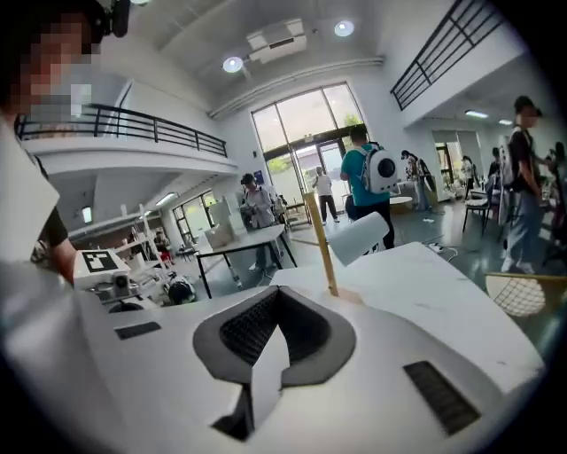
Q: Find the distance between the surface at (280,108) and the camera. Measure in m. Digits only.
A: 3.45
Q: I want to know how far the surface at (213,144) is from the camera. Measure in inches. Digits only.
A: 136
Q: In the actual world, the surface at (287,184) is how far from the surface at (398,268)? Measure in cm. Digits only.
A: 401
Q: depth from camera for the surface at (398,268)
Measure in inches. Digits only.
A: 15
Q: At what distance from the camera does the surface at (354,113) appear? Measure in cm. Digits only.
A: 316
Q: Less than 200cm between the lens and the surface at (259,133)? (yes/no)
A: no
